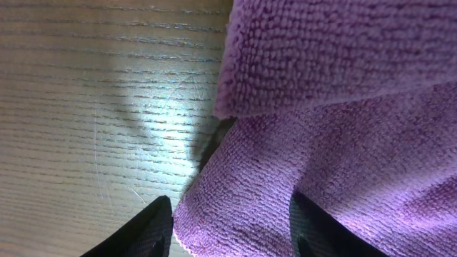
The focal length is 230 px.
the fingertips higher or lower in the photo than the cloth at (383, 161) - lower
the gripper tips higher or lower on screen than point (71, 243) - higher
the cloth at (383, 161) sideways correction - right: 60 millimeters
